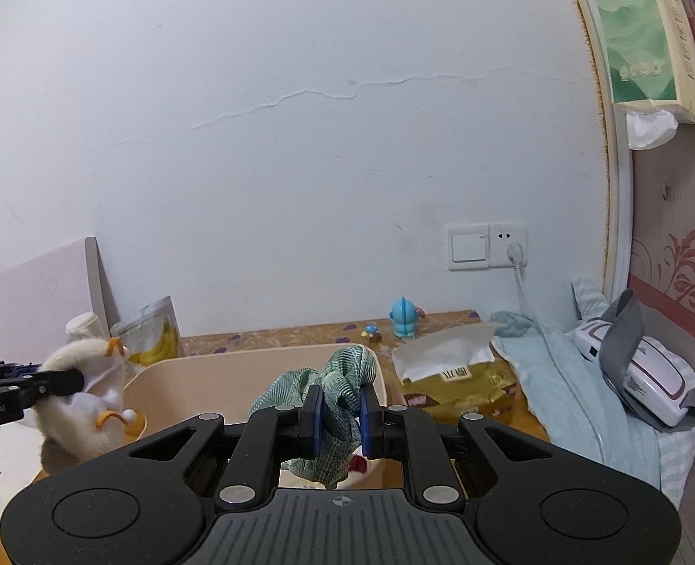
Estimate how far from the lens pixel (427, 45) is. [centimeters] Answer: 52.7
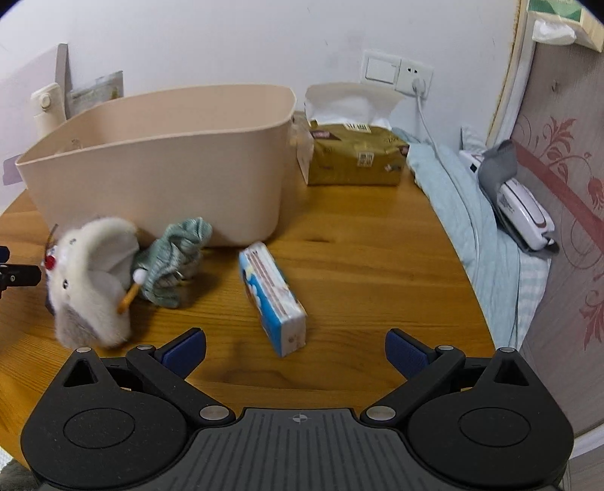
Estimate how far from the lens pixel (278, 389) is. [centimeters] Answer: 17.4
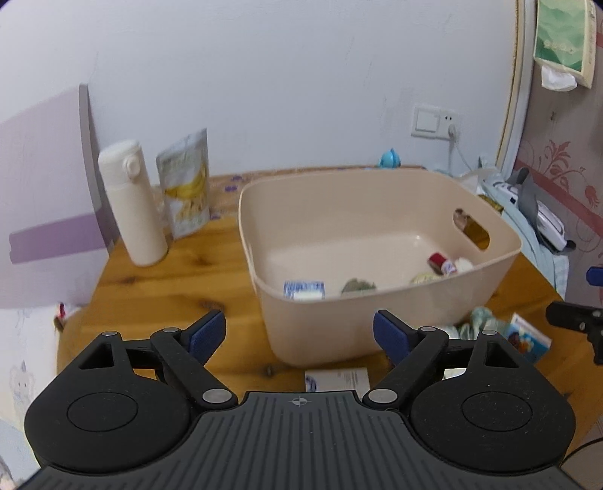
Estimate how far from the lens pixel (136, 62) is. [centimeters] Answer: 42.5
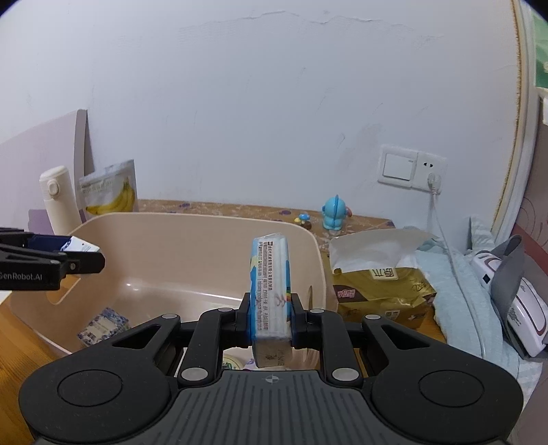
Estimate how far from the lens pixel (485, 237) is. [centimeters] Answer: 50.7
